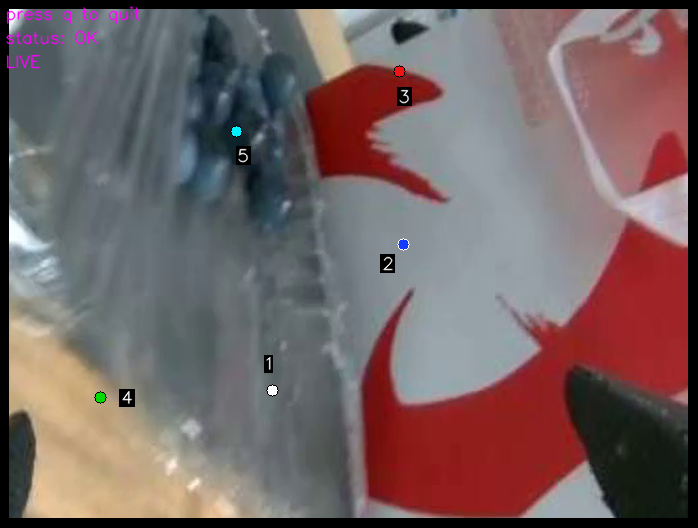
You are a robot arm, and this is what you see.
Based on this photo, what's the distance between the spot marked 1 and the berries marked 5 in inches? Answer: Around 3.2 inches
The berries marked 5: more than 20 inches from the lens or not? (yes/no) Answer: No
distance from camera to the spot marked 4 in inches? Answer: Around 6.2 inches
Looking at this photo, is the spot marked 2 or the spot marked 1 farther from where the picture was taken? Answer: The spot marked 2
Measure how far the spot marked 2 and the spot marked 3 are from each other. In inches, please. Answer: Around 4.6 inches
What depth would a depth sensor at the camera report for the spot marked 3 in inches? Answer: Around 18.5 inches
